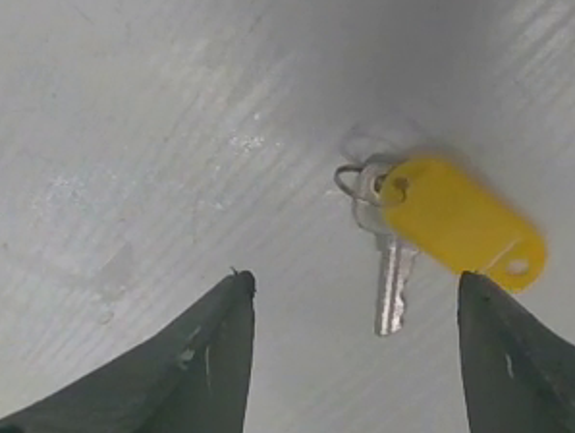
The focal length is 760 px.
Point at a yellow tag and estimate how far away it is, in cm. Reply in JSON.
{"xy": [433, 203], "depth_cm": 18.3}
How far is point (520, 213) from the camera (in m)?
0.190
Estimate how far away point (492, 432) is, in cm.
11.2
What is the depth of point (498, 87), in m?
0.176
